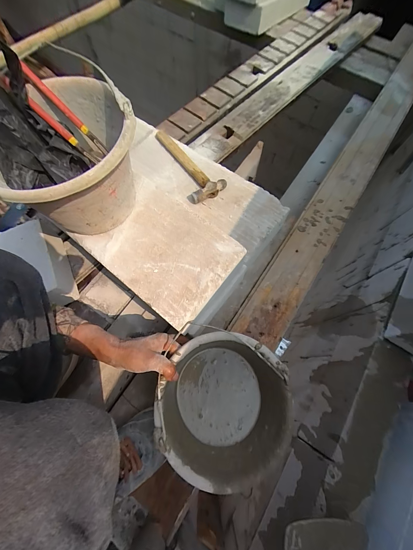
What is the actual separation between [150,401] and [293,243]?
563 mm

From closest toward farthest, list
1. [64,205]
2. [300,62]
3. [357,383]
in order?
[64,205] → [357,383] → [300,62]

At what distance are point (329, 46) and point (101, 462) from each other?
154.4 centimetres

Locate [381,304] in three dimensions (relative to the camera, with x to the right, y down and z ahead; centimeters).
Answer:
(51.4, 8.7, 68.8)

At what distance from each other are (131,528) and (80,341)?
0.59 metres

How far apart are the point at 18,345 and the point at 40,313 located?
1.69 inches

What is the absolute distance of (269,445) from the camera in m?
0.41

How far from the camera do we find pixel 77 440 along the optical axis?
17.3 centimetres

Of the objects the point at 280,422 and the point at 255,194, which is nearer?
the point at 280,422

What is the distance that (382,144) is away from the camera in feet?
2.68

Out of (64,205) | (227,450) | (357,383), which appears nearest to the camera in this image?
(64,205)

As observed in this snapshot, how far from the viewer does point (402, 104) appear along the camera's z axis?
0.86 meters

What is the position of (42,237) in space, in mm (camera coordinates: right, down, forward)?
(-395, -89, 564)

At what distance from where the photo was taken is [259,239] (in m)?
0.55

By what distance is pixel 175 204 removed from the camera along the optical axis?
0.48 meters

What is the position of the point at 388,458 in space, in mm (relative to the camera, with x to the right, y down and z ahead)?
(444, 447, 570)

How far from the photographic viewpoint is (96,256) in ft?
1.44

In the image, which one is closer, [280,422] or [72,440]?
[72,440]

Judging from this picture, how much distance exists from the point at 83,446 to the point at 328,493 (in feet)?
1.85

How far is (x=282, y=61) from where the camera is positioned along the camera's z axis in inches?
38.05

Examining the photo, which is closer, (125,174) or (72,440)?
(72,440)

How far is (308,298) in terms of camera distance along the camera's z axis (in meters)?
1.43

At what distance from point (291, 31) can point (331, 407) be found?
4.861 feet
